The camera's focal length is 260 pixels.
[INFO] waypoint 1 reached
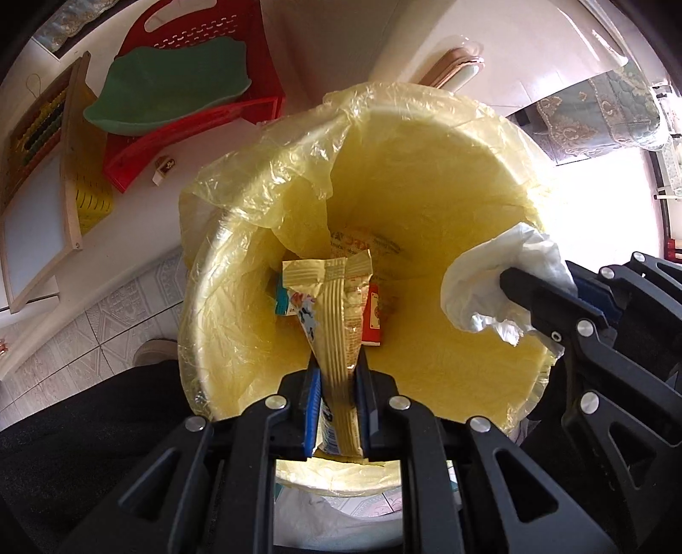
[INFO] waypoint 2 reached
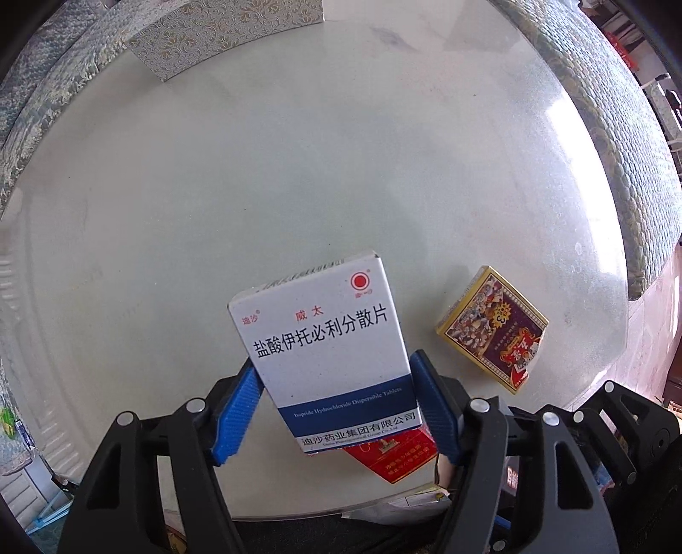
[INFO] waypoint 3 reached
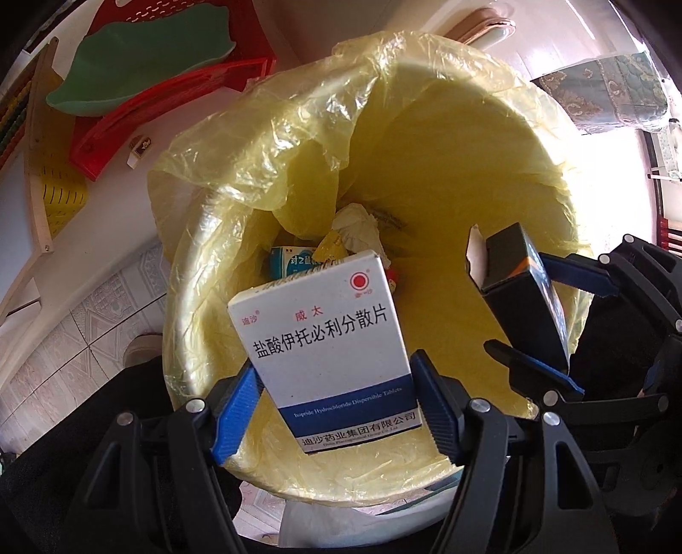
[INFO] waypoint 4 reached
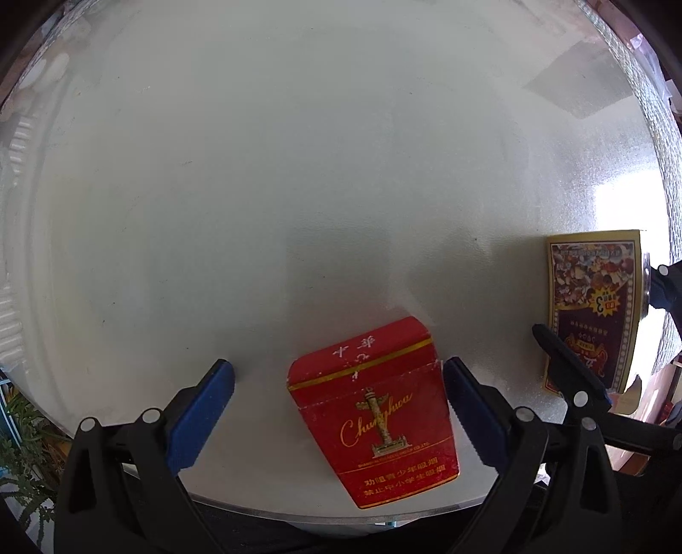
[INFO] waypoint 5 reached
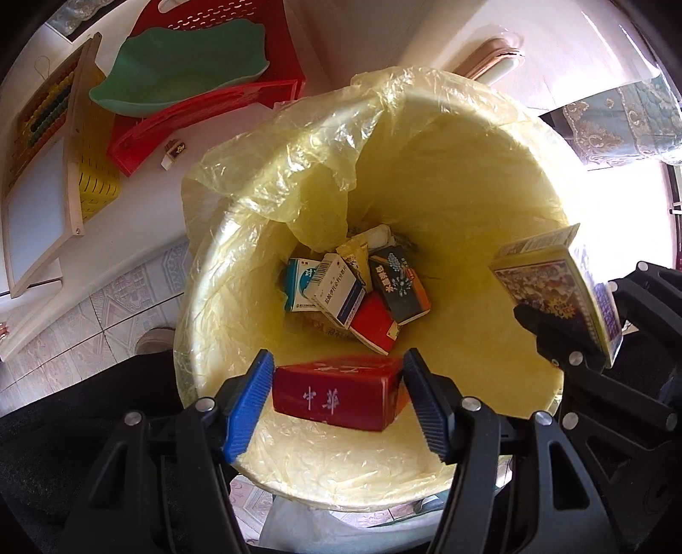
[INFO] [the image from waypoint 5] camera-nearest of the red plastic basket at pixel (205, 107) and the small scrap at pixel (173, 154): red plastic basket
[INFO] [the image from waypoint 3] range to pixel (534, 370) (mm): 90
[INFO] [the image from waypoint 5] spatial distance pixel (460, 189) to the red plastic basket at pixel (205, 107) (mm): 220
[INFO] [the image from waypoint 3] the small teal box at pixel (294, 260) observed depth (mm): 279
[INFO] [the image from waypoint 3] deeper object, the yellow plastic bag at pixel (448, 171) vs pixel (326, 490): yellow plastic bag at pixel (448, 171)
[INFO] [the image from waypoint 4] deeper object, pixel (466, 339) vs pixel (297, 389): pixel (466, 339)
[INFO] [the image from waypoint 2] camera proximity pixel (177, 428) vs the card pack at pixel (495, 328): pixel (177, 428)
